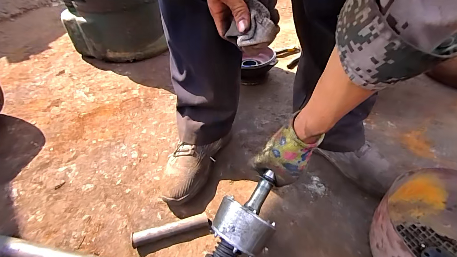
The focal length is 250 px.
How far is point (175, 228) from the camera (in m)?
0.473
